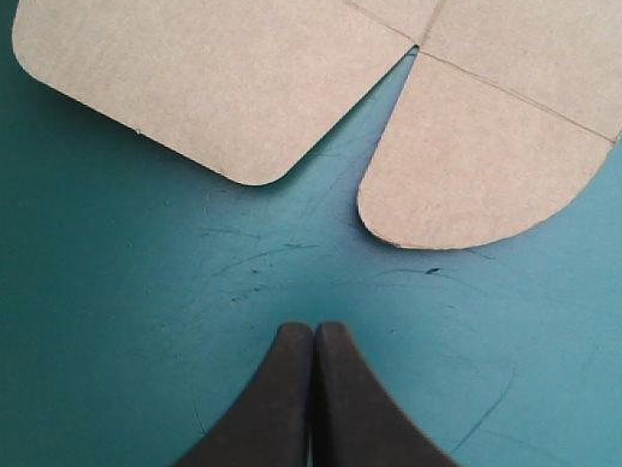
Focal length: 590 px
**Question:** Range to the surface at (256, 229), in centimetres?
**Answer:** Roughly 24.0 cm.

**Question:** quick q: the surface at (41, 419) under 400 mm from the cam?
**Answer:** Yes.

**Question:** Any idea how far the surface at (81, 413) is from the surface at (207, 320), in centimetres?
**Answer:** Roughly 6.4 cm.

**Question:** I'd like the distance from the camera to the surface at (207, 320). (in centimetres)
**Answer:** Roughly 24.0 cm.

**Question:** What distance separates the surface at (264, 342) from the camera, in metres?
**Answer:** Roughly 0.237 m.

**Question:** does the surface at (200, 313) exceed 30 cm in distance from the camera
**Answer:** No.

